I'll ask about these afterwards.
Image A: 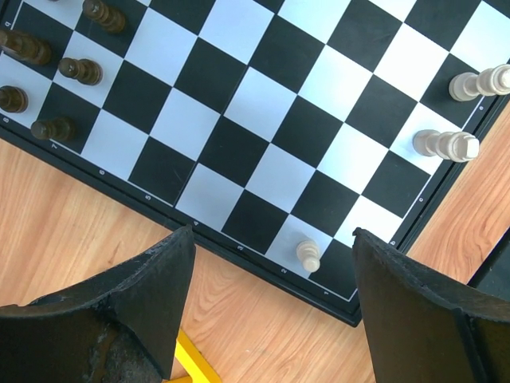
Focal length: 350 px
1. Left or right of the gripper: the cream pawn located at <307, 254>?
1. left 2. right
2
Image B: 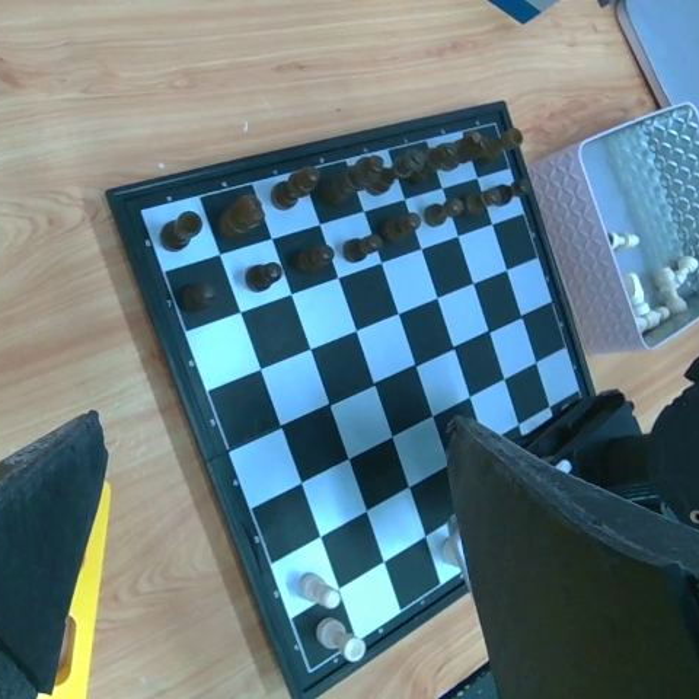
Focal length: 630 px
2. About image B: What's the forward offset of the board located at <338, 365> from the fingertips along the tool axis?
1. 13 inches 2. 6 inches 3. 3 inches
2
